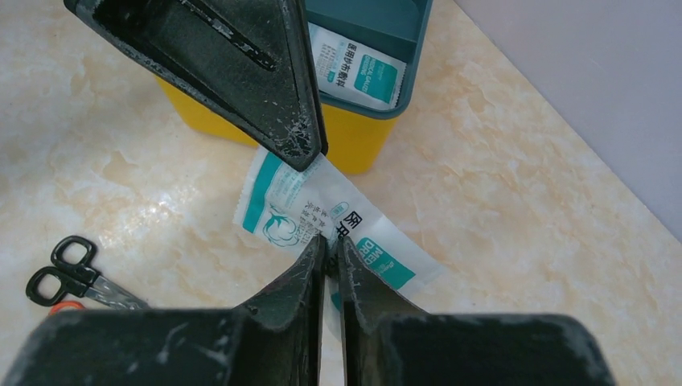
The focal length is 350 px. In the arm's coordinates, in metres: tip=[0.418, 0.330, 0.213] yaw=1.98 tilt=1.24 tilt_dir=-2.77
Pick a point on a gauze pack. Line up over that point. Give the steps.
Gauze pack: at (297, 205)
Going straight down, the gripper lands at: (331, 243)
Error right in the image ≈ -0.016 m
Error up in the image ≈ 0.013 m
Image right, in the arm's axes = (cos(yaw), sin(yaw)) = (cos(1.98), sin(1.98)) = (-0.398, 0.917)
Image up, in the arm's axes = (-sin(yaw), cos(yaw)) = (-0.917, -0.398)
Move = error right × image right + error up × image up = -0.016 × (-0.398, 0.917) + 0.013 × (-0.917, -0.398) = (-0.006, -0.020) m
Target = tip + move = (0.418, 0.330) + (-0.006, -0.020) = (0.412, 0.310) m
Distance to move = √((-0.006)² + (-0.020)²) = 0.021 m
Lined up before the move (within 0.02 m)? 0.021 ≥ 0.02, so no
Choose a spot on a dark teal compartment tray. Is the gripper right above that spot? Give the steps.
Dark teal compartment tray: at (382, 23)
Going straight down, the gripper lands at: (331, 243)
Error right in the image ≈ 0.050 m
Error up in the image ≈ 0.218 m
Image right, in the arm's axes = (cos(yaw), sin(yaw)) = (cos(1.98), sin(1.98)) = (-0.398, 0.917)
Image up, in the arm's axes = (-sin(yaw), cos(yaw)) = (-0.917, -0.398)
Move = error right × image right + error up × image up = 0.050 × (-0.398, 0.917) + 0.218 × (-0.917, -0.398) = (-0.220, -0.041) m
Target = tip + move = (0.418, 0.330) + (-0.220, -0.041) = (0.198, 0.289) m
Distance to move = √((-0.220)² + (-0.041)²) = 0.224 m
Lined up (within 0.02 m)? 0.224 ≥ 0.02, so no
